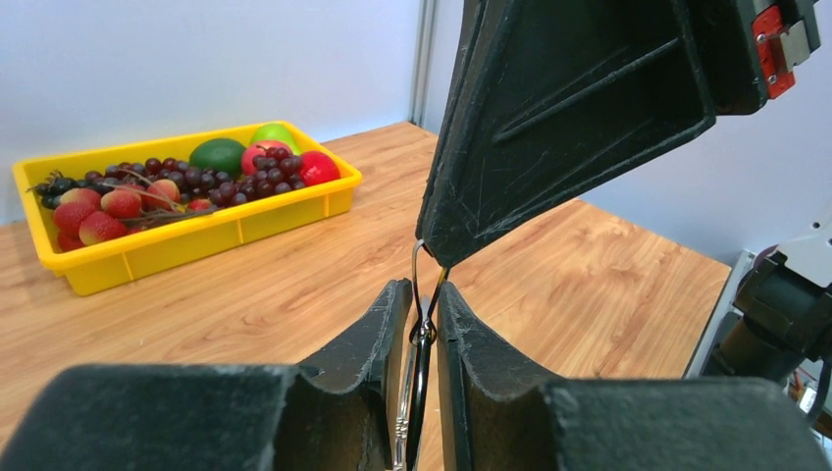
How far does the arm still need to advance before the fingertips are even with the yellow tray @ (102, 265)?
170 millimetres.

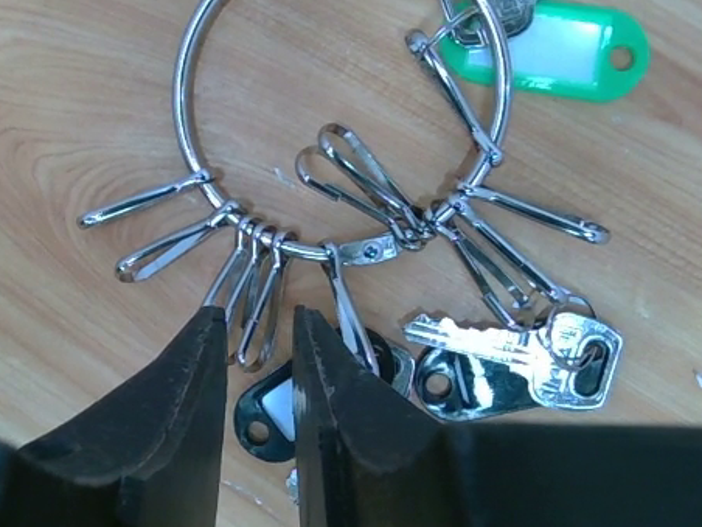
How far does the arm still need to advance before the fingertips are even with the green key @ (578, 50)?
56 millimetres.

